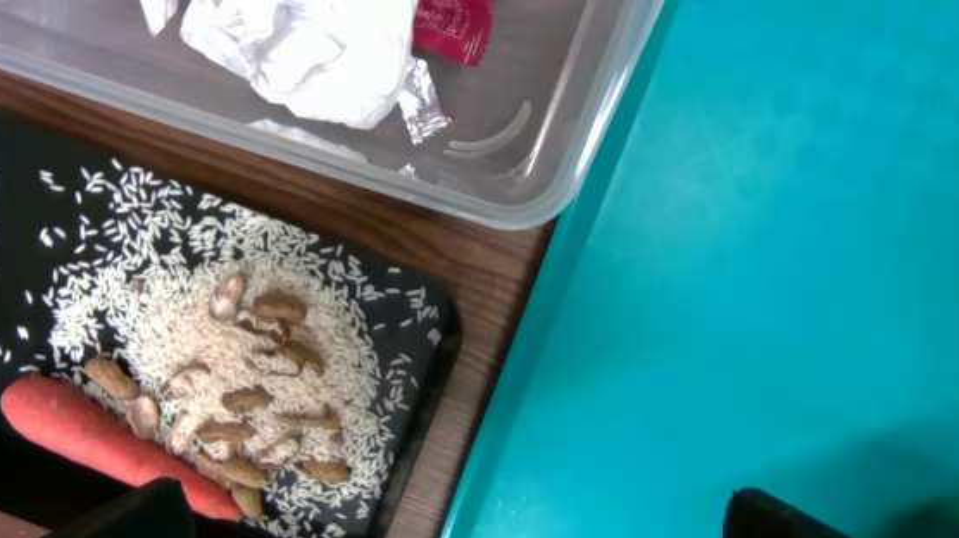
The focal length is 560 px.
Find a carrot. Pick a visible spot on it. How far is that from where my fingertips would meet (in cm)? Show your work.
Where the fingertips would meet: at (454, 510), depth ~ 9.5 cm
Carrot: at (52, 414), depth ~ 27.8 cm
Ahead = object depth - fingertip depth = 27.8 - 9.5 = 18.3 cm
Right of the fingertips ~ -20.3 cm
Down from the fingertips ~ 1.8 cm
Straight-line distance = sqrt(ahead**2 + right**2 + down**2) = sqrt(18.3**2 + (-20.3)**2 + 1.8**2) = 27.4 cm
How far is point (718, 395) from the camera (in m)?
0.27
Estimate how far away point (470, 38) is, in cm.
21.2
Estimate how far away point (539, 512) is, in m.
0.29
